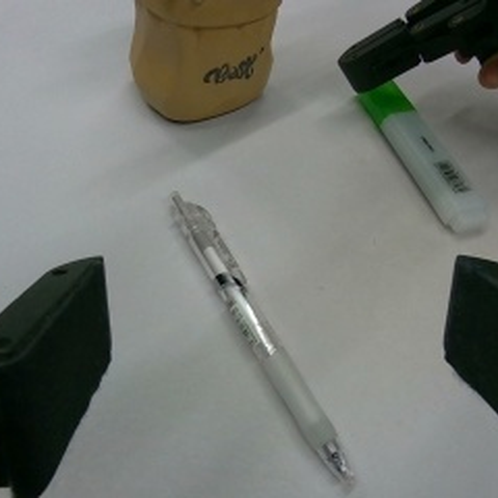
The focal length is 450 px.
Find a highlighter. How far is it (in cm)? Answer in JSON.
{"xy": [455, 200], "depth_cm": 23.2}
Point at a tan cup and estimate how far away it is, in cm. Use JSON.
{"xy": [202, 54], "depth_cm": 22.8}
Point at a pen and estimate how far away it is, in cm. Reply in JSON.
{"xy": [196, 220], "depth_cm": 21.9}
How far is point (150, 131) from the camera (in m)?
0.258
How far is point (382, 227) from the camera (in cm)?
23.7
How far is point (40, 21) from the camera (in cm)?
31.0
